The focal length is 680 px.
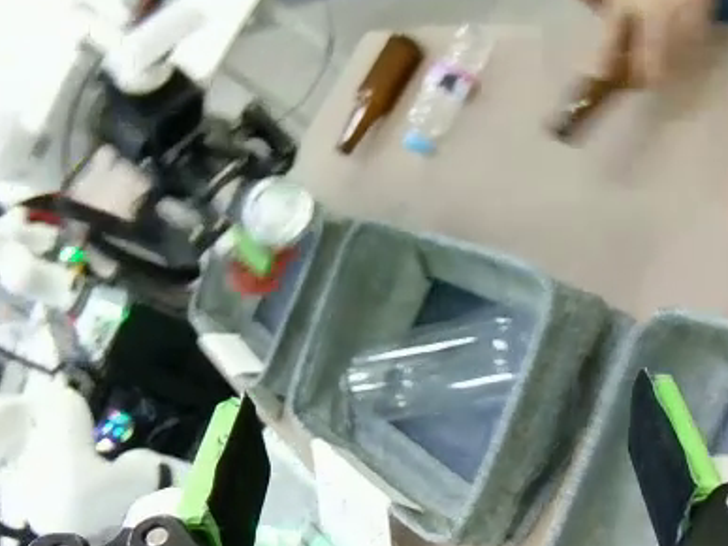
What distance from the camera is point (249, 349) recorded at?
940 mm

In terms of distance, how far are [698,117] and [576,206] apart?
144 millimetres

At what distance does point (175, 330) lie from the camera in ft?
6.443

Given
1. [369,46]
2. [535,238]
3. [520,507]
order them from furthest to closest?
[369,46] > [535,238] > [520,507]

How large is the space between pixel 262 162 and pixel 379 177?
1.379 feet

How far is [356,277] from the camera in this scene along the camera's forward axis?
0.708 meters

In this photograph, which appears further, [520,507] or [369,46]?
[369,46]

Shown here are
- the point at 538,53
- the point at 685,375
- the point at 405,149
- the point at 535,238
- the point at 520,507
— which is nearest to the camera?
the point at 685,375

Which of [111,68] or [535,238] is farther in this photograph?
[535,238]

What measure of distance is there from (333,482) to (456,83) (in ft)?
1.588

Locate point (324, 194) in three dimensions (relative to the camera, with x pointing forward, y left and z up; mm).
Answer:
(1015, 59, 116)

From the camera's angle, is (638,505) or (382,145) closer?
(638,505)

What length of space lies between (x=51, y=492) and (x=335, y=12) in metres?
3.432

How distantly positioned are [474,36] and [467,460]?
1.720 feet

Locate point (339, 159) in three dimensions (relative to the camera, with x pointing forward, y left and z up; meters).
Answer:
(1.029, 0.038, 0.172)

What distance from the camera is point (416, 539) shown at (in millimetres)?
609

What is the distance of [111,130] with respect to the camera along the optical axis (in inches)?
18.77

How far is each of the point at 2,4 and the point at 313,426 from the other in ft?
19.328

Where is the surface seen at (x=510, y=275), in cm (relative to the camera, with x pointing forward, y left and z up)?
(58.6, -12.7, -0.3)

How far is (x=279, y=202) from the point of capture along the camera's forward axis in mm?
483

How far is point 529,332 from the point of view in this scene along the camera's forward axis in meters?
0.591

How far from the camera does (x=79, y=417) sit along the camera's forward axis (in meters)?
0.875

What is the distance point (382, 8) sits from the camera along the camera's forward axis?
129.77 inches
